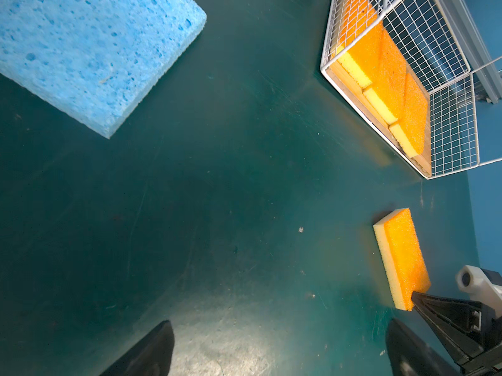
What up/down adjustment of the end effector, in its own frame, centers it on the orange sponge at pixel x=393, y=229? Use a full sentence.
The up/down offset of the orange sponge at pixel x=393, y=229 from the tool axis, in the gripper's own frame, is 6.9 cm down.
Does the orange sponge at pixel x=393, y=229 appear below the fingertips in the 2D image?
No.
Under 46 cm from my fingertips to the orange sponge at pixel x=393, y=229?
Yes.
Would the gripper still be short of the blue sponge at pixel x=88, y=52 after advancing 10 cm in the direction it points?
No.
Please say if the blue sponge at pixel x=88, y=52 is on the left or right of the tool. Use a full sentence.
The blue sponge at pixel x=88, y=52 lies to the gripper's left.
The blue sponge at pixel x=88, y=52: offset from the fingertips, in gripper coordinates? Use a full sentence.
The fingertips will meet the blue sponge at pixel x=88, y=52 after a gripper-frame move of 11.0 cm left, 10.3 cm up and 8.1 cm forward.
